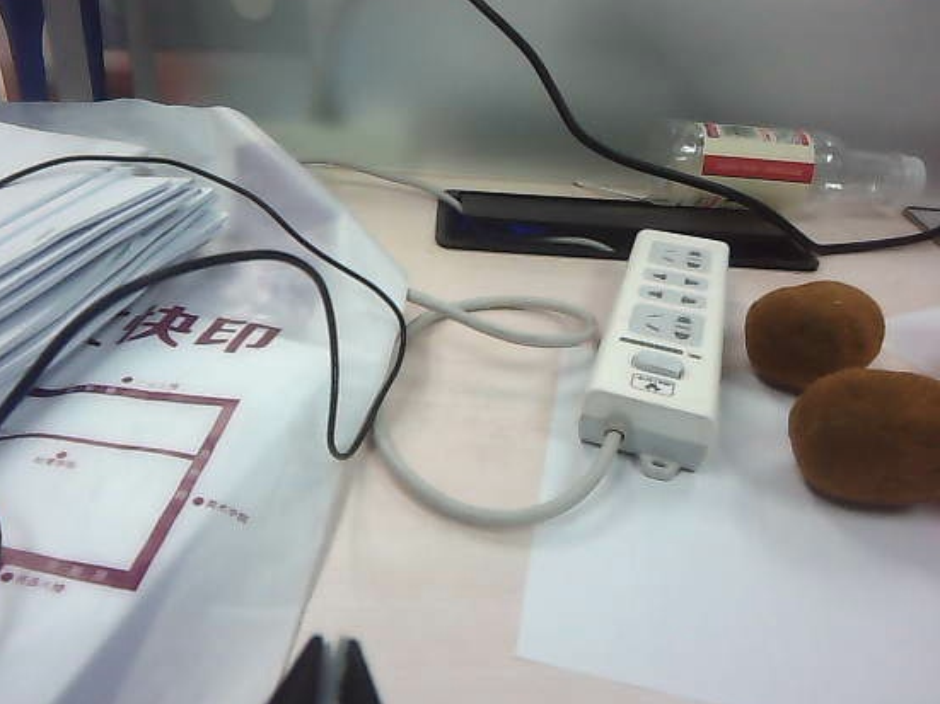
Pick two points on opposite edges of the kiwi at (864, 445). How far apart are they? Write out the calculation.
Real size ≈ 5.5 cm
Edge pixels: (864, 370), (864, 503)
Apparent size = 503 − 370 = 133 px
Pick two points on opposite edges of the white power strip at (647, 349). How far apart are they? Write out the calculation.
Real size ≈ 5.5 cm
Edge pixels: (602, 338), (721, 368)
Apparent size = √((721 − 602)² + (368 − 338)²) = 123 px
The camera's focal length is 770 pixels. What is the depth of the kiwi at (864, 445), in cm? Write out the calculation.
Depth = focal length × real size ÷ apparent size = 770 × 5.5 ÷ 133 = 31.8 cm
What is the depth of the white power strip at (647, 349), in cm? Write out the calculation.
Depth = focal length × real size ÷ apparent size = 770 × 5.5 ÷ 123 = 34.4 cm
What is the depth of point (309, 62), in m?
0.63
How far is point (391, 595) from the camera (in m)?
0.28
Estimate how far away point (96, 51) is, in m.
0.57
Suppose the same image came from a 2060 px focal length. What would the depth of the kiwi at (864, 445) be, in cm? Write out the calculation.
Depth = focal length × real size ÷ apparent size = 2060 × 5.5 ÷ 133 = 85.2 cm
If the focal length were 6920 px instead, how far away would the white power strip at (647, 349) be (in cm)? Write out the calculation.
Depth = focal length × real size ÷ apparent size = 6920 × 5.5 ÷ 123 = 309.4 cm
